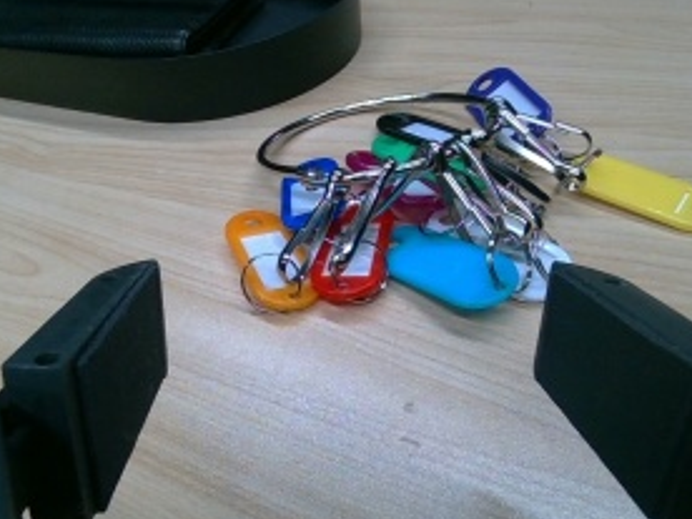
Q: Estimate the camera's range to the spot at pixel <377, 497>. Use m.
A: Approx. 0.120 metres.
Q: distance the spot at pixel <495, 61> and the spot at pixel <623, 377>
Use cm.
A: Approx. 21.5 centimetres.
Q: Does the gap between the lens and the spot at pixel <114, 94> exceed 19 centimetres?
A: Yes.
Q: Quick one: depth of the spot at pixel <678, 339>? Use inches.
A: Approx. 2.9 inches.
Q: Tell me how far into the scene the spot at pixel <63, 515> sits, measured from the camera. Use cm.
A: Approx. 6.6 centimetres.
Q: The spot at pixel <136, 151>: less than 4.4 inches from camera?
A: No.
